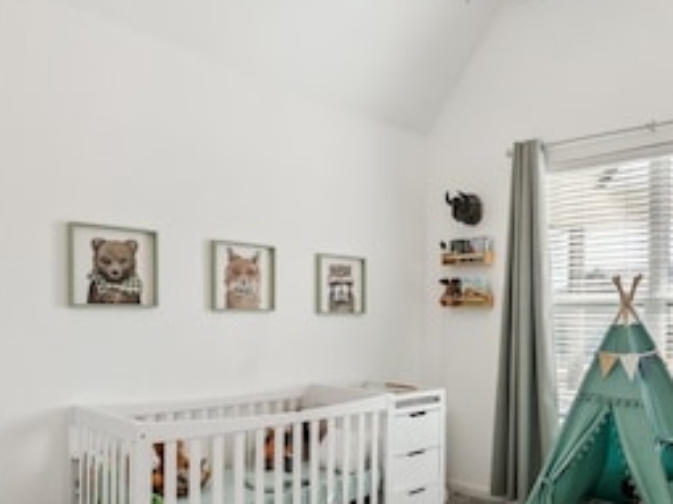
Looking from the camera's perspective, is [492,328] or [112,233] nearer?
[112,233]

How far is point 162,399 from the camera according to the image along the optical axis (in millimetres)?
3228

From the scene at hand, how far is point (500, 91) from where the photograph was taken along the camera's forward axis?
13.2 ft

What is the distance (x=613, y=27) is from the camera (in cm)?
345

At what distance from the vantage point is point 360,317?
4.08 m

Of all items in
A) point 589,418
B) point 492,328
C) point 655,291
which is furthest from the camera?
point 492,328

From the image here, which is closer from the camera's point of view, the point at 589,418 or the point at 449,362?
the point at 589,418

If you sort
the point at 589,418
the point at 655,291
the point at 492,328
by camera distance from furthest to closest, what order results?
the point at 492,328, the point at 655,291, the point at 589,418

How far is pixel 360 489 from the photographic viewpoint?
3042 mm

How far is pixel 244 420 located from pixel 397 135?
7.79ft

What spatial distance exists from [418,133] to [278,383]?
1.97 m

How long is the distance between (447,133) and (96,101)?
2.15m

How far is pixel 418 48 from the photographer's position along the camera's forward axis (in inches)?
156

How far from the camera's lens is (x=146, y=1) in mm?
3195

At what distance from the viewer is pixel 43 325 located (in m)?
2.93

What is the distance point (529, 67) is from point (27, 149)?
105 inches

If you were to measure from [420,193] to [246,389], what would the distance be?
1.81 m

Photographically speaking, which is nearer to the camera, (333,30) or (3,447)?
(3,447)

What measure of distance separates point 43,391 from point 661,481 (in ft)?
8.51

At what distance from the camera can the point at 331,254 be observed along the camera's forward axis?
396cm

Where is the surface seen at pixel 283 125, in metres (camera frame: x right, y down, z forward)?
(-0.23, -0.69, 3.83)

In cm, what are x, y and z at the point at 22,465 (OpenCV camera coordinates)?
(-121, 89, 281)

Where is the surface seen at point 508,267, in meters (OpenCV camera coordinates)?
(1.08, 0.11, 3.78)
